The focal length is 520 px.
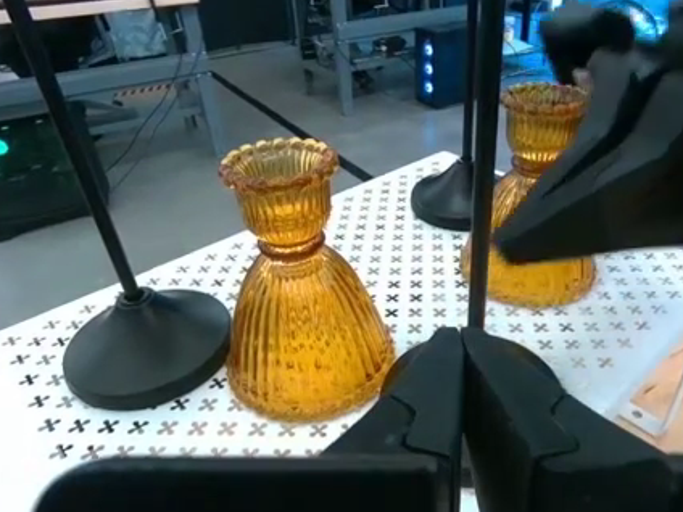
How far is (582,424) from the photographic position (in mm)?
62

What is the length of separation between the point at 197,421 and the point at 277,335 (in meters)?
0.046

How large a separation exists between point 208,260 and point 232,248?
0.015 metres

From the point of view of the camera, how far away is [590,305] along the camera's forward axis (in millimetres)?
234

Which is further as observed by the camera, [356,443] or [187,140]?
[187,140]

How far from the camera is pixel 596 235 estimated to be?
165mm

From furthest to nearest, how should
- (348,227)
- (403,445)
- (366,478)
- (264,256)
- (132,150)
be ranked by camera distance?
(132,150), (348,227), (264,256), (403,445), (366,478)

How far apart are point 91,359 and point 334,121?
3317 mm

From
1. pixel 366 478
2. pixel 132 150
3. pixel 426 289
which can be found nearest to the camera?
pixel 366 478

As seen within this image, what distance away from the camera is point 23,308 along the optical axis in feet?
6.861

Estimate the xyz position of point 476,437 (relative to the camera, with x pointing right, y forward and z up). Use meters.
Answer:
(0.022, 0.084, -0.030)

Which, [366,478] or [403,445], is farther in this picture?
[403,445]

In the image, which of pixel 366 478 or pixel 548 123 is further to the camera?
pixel 548 123

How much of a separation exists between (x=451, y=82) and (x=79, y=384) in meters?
3.516

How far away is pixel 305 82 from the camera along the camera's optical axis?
162.56 inches

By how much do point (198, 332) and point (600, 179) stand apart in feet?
0.564

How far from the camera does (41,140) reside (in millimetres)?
2427

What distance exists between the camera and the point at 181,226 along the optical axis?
2.440 m

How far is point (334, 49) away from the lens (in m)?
3.392

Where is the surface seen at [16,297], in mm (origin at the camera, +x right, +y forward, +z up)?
(-1220, 2154, -158)

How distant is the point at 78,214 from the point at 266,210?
106.62 inches

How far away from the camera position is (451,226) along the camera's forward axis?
301mm

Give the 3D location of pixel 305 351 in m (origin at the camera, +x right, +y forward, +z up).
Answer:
(-0.013, 0.203, -0.037)
